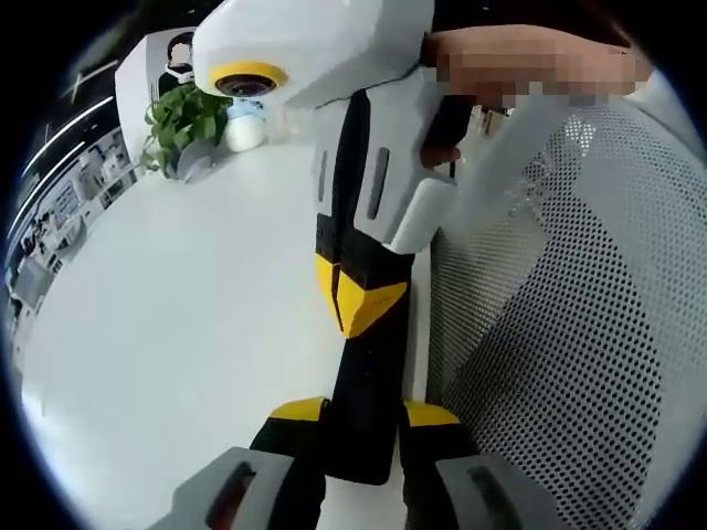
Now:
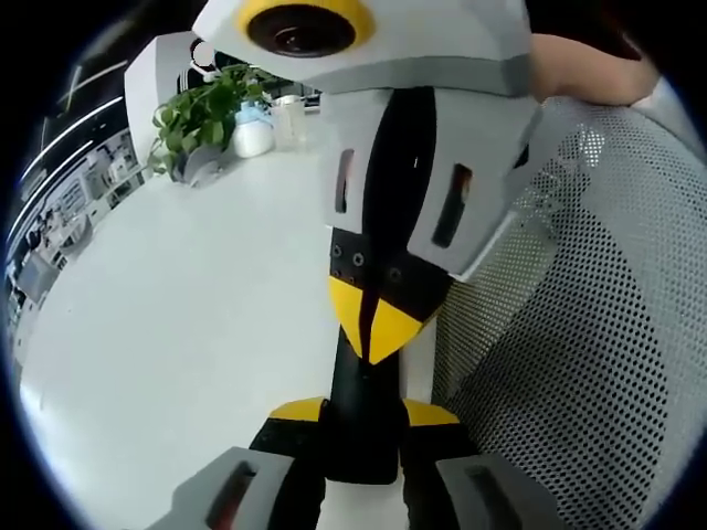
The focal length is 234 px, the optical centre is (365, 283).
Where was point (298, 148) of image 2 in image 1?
[291, 140]
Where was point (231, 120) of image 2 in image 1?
[223, 115]
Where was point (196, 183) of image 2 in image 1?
[189, 179]
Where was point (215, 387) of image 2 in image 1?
[217, 378]
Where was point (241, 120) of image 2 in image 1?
[233, 115]
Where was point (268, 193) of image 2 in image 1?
[263, 186]
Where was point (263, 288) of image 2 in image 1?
[261, 279]
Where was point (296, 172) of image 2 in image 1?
[290, 164]
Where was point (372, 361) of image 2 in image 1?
moved
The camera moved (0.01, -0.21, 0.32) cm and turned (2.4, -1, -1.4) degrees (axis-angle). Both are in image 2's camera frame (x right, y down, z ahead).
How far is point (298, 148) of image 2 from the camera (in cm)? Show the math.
Match in image 1: (291, 140)
Lens distortion: too large to triangulate
Estimated depth ≈ 49.4 cm
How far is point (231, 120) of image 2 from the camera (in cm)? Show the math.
Match in image 1: (223, 115)
Lens distortion: too large to triangulate
Estimated depth ≈ 39.5 cm
